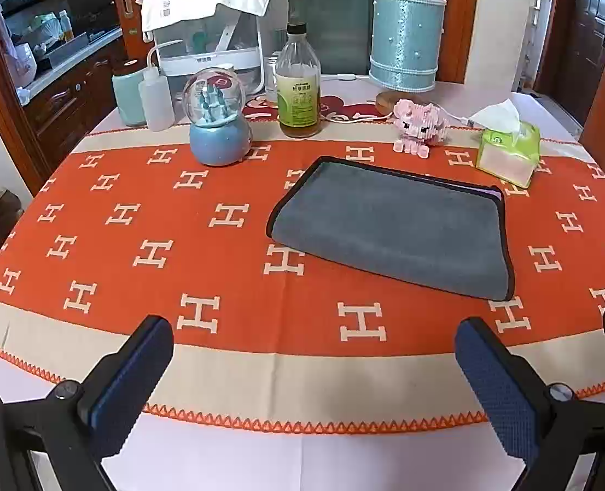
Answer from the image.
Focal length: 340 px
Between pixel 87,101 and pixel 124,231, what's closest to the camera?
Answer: Pixel 124,231
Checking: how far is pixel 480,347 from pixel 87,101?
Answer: 1.969 m
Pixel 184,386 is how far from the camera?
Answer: 0.295 m
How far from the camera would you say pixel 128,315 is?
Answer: 0.345 m
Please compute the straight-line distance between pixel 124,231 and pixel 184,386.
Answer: 0.249 m
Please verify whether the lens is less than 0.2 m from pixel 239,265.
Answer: No
